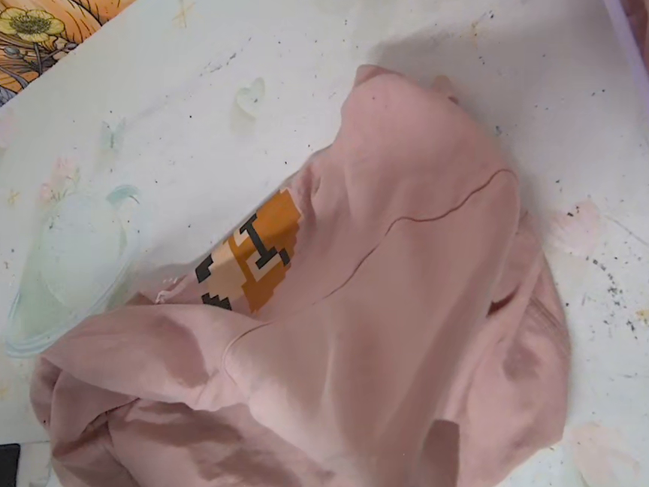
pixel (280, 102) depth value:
44.2 cm
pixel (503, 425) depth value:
29.4 cm
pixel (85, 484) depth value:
45.8 cm
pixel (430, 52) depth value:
36.3 cm
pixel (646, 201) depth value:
27.5 cm
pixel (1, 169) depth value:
70.1 cm
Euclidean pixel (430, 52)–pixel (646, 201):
17.9 cm
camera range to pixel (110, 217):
56.4 cm
